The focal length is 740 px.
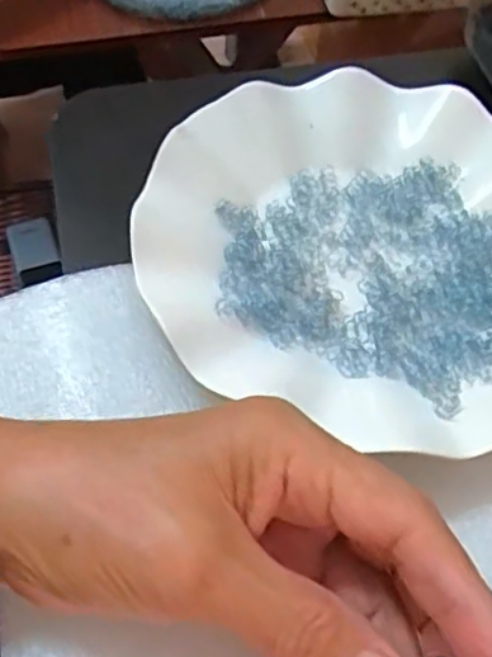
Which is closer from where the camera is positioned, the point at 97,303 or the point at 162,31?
the point at 97,303

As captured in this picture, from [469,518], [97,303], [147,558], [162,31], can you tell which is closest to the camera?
[147,558]

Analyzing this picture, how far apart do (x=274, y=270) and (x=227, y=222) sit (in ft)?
0.099

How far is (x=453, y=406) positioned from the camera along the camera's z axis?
0.267 meters

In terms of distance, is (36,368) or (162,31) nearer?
(36,368)

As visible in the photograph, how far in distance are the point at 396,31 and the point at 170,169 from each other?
551 mm

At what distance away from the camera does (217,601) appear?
17.9 cm

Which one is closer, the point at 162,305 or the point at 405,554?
the point at 405,554

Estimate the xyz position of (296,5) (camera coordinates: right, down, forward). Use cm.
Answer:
(5.0, -33.2, 75.8)

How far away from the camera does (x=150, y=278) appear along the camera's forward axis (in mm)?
277

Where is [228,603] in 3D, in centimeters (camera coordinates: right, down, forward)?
(-0.5, 6.6, 17.9)

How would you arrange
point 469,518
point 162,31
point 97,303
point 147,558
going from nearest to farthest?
point 147,558 < point 469,518 < point 97,303 < point 162,31

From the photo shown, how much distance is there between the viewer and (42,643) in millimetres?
234

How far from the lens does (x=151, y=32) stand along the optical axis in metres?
0.736

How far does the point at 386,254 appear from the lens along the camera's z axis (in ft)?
1.031

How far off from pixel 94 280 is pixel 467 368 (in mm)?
148

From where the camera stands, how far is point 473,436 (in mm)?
257

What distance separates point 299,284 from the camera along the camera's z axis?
301mm

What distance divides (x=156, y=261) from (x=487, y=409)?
0.130 metres

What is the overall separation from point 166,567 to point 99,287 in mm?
149

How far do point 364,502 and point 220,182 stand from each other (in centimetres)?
17.5

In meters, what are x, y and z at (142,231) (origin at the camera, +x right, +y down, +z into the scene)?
(-0.041, -0.038, 0.287)

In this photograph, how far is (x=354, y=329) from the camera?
0.957ft
